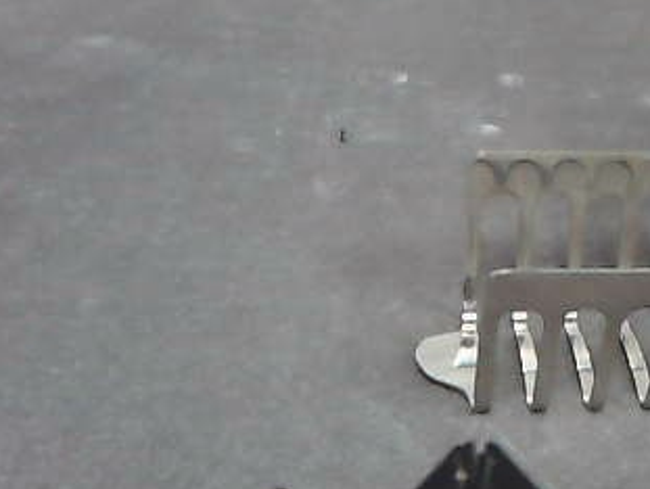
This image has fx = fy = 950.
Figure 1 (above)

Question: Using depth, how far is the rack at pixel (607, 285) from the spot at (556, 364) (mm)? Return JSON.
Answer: {"answer_mm": 62}

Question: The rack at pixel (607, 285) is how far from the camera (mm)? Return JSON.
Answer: {"answer_mm": 268}

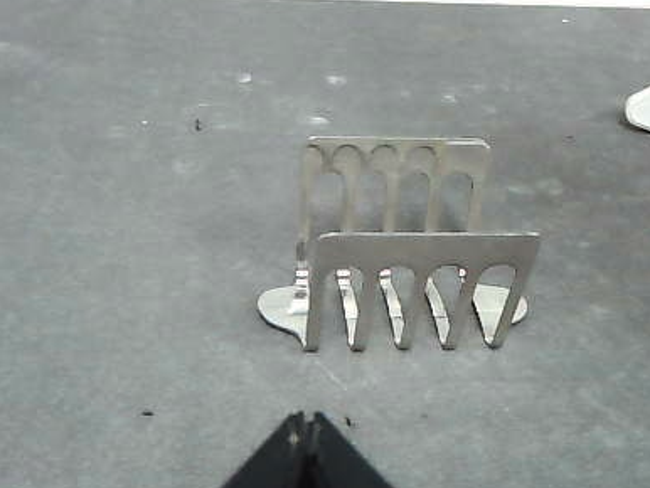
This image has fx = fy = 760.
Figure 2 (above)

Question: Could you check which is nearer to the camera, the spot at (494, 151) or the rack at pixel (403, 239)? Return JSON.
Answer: {"answer": "rack at pixel (403, 239)"}

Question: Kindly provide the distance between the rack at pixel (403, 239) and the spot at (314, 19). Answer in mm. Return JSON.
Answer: {"answer_mm": 441}

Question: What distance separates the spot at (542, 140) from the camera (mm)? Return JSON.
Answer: {"answer_mm": 484}

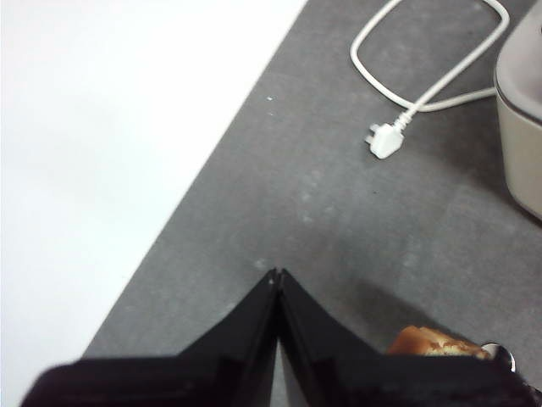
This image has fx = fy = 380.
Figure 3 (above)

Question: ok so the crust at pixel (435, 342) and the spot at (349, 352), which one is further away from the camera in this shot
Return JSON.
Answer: {"answer": "crust at pixel (435, 342)"}

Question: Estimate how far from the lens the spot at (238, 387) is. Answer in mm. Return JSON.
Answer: {"answer_mm": 69}

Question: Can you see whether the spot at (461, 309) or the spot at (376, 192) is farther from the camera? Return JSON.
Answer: {"answer": "spot at (376, 192)"}

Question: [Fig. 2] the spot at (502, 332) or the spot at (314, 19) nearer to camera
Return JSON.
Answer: {"answer": "spot at (502, 332)"}

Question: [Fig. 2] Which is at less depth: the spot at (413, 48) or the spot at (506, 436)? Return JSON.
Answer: {"answer": "spot at (506, 436)"}

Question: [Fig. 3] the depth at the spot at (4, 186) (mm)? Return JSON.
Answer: {"answer_mm": 441}

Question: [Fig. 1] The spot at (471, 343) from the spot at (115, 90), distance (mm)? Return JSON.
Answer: {"answer_mm": 292}

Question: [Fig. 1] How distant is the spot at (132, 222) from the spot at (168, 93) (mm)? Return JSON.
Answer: {"answer_mm": 143}

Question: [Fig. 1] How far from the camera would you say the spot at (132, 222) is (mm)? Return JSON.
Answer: {"answer_mm": 419}

